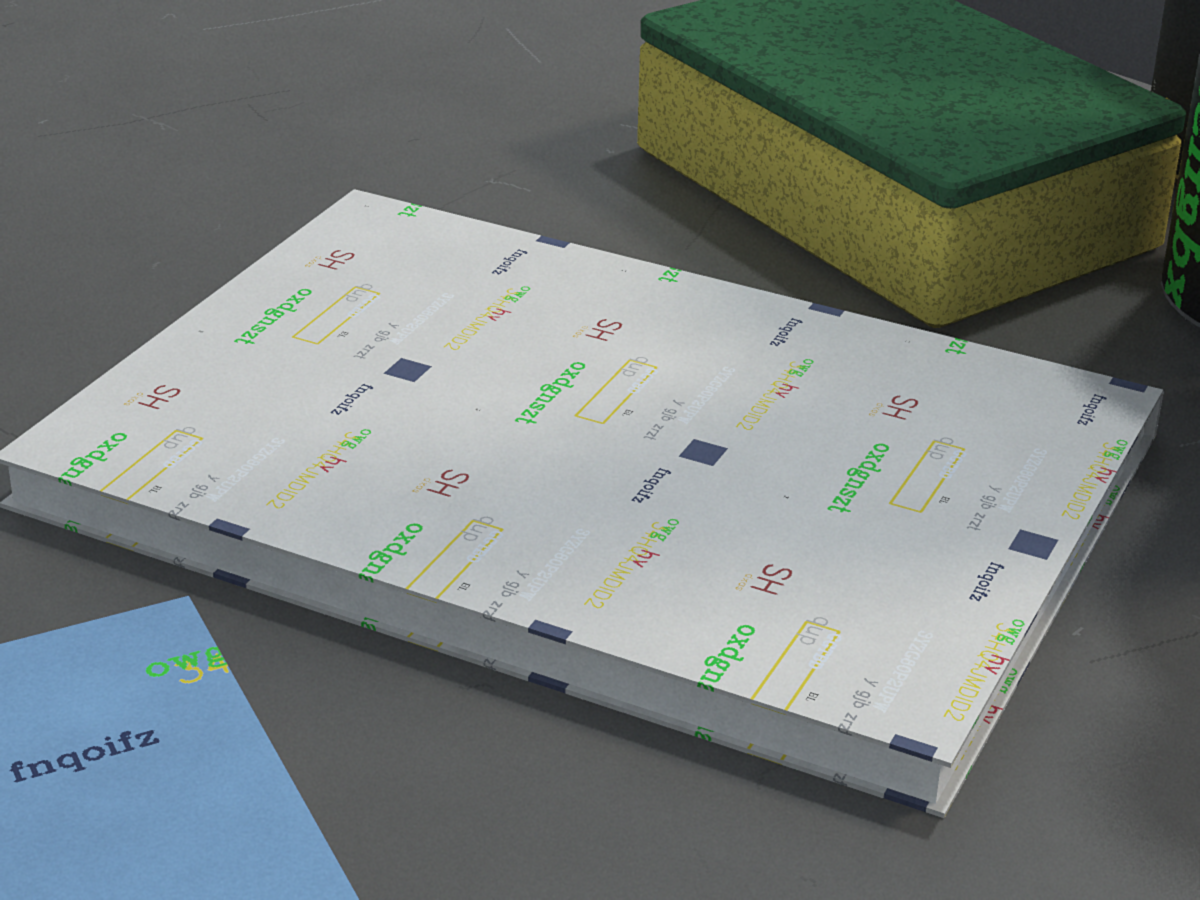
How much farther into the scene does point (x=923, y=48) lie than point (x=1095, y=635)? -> 5.1 inches
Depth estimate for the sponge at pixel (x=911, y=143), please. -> 19.1 inches
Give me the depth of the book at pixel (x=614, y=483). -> 16.4 inches
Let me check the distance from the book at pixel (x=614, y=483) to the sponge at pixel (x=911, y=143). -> 4.6 inches
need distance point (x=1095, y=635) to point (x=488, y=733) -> 4.3 inches
